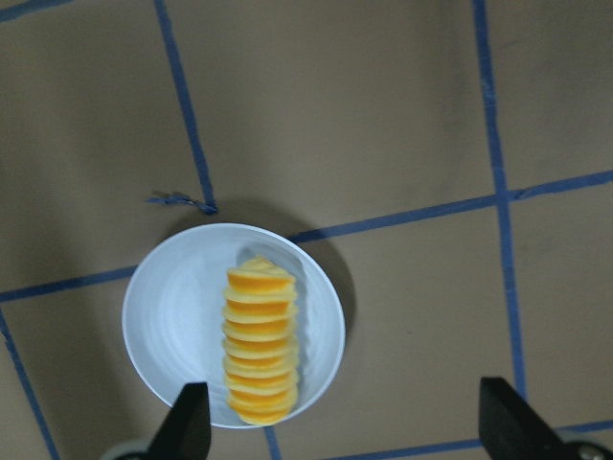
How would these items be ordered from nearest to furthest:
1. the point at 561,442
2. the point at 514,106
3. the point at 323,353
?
1. the point at 561,442
2. the point at 514,106
3. the point at 323,353

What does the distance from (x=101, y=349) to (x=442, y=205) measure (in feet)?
1.171

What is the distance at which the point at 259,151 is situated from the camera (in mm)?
381

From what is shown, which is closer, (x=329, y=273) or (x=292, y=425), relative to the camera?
(x=329, y=273)

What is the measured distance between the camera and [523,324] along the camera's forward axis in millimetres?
402

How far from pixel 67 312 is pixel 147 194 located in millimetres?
151

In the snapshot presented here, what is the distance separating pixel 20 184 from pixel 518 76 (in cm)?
44.2

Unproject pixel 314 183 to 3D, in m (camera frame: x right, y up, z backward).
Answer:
(0.002, 0.038, -0.385)

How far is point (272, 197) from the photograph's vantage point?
39.1 centimetres

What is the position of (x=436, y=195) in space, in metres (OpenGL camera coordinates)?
(0.106, 0.027, -0.379)

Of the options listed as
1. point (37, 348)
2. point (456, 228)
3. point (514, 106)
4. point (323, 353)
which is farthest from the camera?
point (37, 348)

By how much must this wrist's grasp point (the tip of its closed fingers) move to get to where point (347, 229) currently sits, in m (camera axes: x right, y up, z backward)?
(0.020, 0.058, -0.233)

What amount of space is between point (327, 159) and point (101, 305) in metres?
0.260

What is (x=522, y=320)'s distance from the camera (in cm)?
40.1

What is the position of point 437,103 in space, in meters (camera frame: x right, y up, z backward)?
(0.102, 0.101, -0.360)

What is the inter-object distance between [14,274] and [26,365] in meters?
0.099

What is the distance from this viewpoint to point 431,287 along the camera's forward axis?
400 millimetres

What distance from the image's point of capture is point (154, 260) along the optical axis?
1.280 feet

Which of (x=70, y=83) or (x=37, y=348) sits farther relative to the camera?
(x=37, y=348)

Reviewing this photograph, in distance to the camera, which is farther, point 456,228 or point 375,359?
point 375,359

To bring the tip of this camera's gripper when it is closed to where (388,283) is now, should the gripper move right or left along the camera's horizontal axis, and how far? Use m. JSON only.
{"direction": "right", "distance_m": 0.058}

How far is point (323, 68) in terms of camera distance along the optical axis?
0.360 meters

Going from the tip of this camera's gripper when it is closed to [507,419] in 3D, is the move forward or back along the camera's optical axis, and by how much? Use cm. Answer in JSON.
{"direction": "back", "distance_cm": 3.4}

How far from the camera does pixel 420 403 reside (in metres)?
0.430

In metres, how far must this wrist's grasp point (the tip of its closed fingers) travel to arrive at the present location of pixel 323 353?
0.260

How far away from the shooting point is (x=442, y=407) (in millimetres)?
429

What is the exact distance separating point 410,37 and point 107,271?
0.340m
